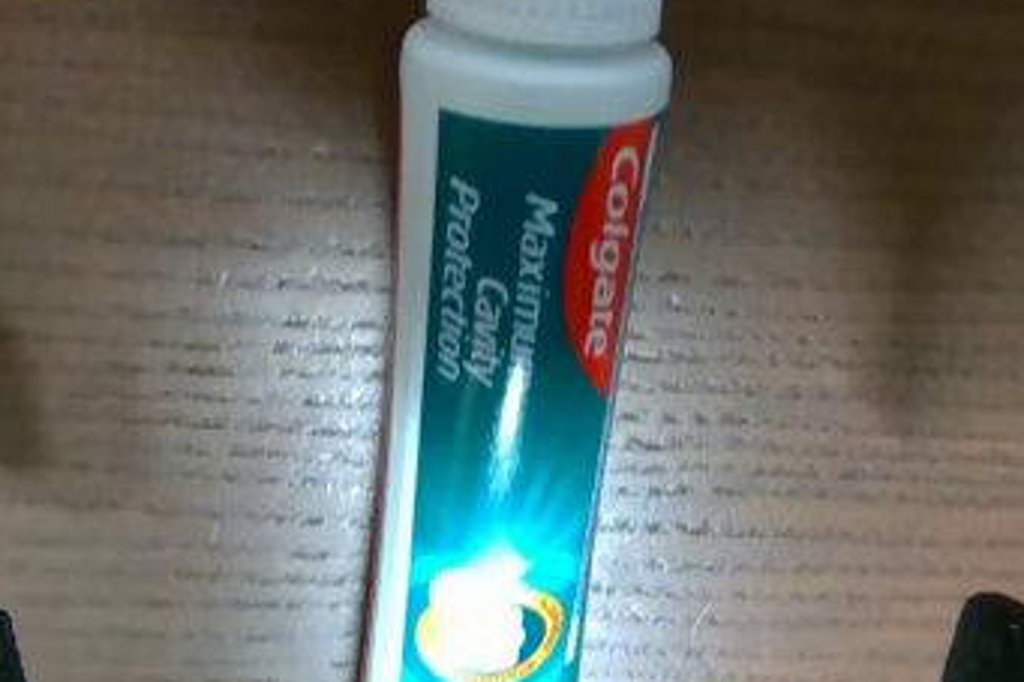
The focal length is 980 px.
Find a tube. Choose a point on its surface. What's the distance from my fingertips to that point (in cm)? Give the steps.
Where the fingertips would meet: pixel (450, 650), depth ≈ 9.5 cm
Tube: pixel (536, 73), depth ≈ 7.1 cm
Forward = object depth - fingertip depth = 7.1 - 9.5 = -2.4 cm
Right of the fingertips ≈ 0.6 cm
Down from the fingertips ≈ -5.0 cm
Distance = √(forward² + right² + down²) = √((-2.4)² + 0.6² + (-5.0)²) = 5.6 cm
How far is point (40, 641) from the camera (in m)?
0.119
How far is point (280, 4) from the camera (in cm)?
8.8
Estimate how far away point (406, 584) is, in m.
0.096
